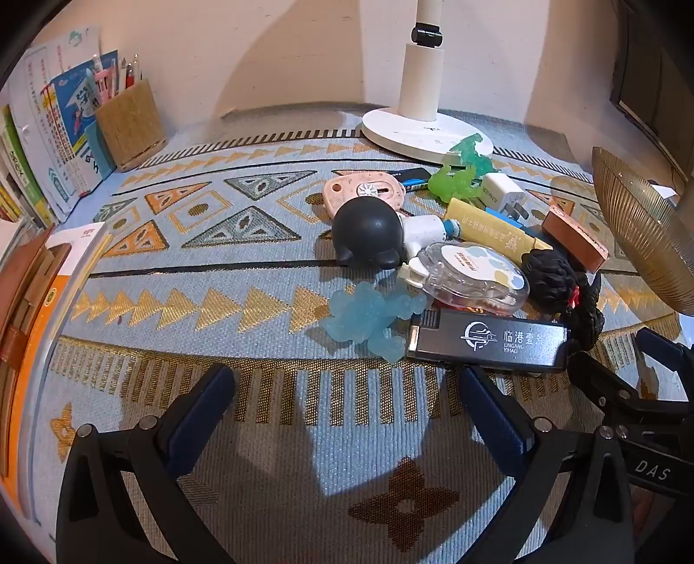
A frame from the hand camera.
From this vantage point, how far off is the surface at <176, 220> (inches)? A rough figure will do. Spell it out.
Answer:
Seven inches
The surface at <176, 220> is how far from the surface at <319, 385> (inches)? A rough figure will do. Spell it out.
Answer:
Seven inches
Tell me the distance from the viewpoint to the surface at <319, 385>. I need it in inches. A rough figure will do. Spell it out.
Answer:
Four inches
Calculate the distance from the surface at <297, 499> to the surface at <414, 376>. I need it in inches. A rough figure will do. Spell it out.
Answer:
Three inches
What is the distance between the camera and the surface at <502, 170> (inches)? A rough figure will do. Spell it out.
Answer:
Nine inches
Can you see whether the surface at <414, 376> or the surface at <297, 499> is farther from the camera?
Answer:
The surface at <414, 376>
